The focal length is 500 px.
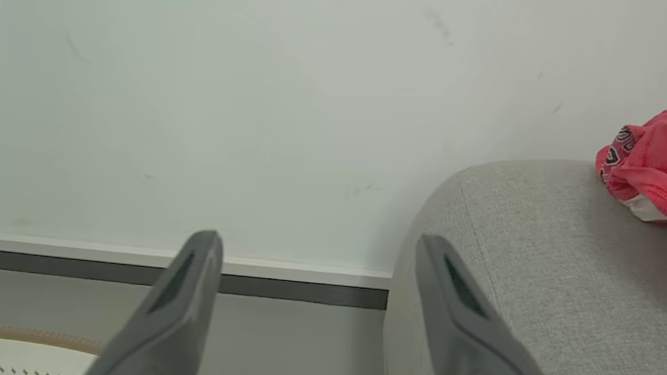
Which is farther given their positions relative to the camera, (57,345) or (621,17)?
(621,17)

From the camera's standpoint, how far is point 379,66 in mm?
589

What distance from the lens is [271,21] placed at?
22.45 inches

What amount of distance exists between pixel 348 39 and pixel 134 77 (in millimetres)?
269

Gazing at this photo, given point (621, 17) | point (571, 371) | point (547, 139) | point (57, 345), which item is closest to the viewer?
point (571, 371)

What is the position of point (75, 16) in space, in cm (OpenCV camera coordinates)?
(-30.5, -20.2, 57.7)

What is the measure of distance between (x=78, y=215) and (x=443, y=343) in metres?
0.750

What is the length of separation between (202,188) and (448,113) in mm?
345

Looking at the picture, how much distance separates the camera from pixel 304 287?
0.754m

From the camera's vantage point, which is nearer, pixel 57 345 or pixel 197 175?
pixel 57 345

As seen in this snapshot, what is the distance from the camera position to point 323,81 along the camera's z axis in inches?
23.70

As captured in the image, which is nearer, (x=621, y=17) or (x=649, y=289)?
(x=649, y=289)

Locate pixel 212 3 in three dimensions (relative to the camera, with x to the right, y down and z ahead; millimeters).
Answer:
(-139, -209, 563)

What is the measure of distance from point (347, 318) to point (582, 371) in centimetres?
51.3

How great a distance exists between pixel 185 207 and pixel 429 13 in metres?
0.415

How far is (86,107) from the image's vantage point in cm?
63.3

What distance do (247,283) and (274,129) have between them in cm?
26.0

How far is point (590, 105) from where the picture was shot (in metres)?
0.599

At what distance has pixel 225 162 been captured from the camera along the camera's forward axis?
662mm

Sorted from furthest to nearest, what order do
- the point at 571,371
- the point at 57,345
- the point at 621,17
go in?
the point at 621,17 > the point at 57,345 > the point at 571,371

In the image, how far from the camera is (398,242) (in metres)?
0.713

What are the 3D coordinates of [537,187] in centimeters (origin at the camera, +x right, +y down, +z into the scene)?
(17.5, 0.0, 42.8)

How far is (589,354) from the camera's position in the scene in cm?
26.9
